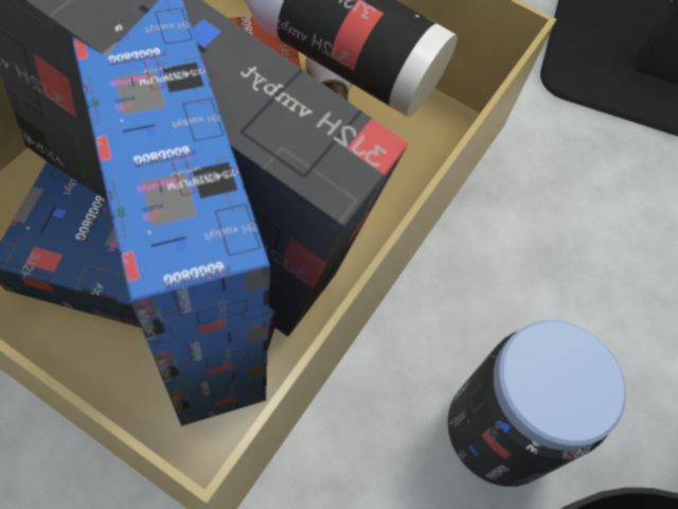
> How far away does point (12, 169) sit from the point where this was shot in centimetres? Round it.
52
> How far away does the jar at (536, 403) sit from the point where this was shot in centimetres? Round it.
36
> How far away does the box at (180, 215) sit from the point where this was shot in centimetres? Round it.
29
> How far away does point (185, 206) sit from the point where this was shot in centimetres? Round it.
29
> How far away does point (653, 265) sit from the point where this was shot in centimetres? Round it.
54
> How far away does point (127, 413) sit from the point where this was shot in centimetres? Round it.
44
